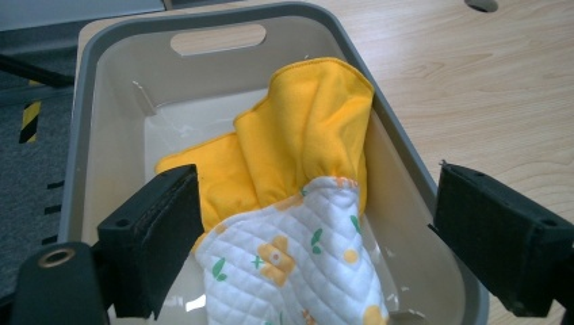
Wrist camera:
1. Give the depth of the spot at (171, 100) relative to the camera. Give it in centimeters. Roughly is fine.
approximately 29 cm
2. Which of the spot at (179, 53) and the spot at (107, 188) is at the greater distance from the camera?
the spot at (179, 53)
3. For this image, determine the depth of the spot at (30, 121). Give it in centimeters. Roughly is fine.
approximately 101 cm
